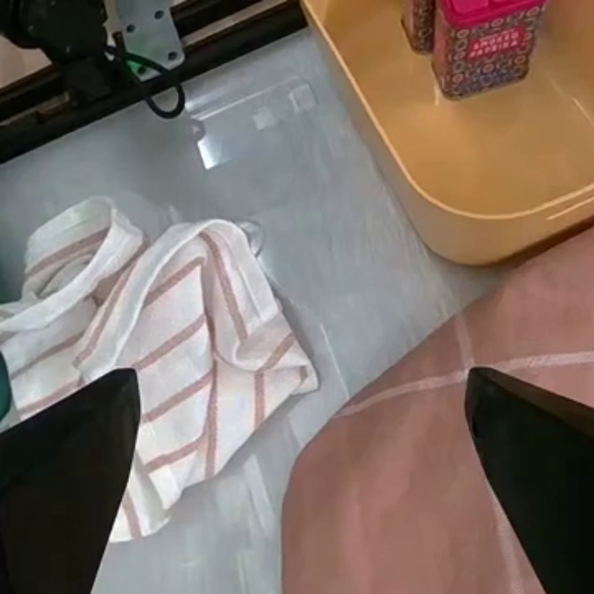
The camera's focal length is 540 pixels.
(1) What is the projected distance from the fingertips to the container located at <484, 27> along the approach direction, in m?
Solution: 0.300
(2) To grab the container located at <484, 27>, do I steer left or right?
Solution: right
